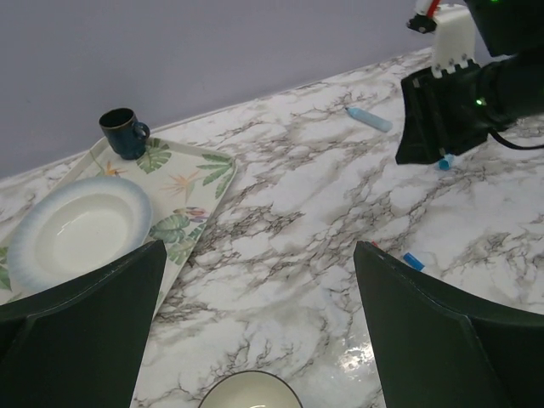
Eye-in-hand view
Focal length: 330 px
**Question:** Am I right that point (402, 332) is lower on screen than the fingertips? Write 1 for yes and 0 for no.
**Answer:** 1

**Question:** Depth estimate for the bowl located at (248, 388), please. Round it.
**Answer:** about 14 inches

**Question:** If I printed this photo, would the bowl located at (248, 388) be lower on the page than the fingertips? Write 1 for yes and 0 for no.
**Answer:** 1

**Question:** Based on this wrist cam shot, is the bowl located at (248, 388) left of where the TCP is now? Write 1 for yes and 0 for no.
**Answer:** 1

